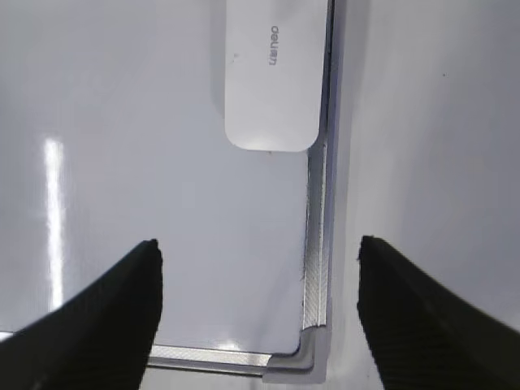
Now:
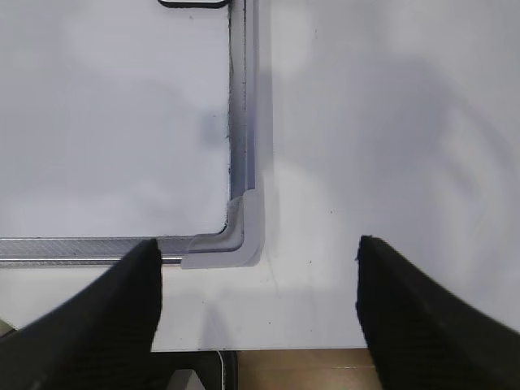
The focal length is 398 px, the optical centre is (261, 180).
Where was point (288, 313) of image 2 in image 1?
out of view
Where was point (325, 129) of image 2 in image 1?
hidden
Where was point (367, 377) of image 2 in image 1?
out of view
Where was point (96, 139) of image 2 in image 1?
[191, 265]
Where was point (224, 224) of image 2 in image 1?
[297, 346]
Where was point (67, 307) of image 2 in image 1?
on the gripper
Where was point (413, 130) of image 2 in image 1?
[478, 273]
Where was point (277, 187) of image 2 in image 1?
[343, 312]
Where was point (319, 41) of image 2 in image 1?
[398, 178]
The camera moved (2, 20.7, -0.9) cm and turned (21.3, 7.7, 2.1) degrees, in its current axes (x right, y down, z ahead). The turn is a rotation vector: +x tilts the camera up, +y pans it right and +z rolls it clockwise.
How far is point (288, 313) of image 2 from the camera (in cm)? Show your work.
Match in image 1: out of view, so can't triangulate
Estimated depth ≈ 25.5 cm
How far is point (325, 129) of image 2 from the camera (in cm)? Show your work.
Match in image 1: hidden, so can't triangulate
Estimated depth ≈ 28.0 cm
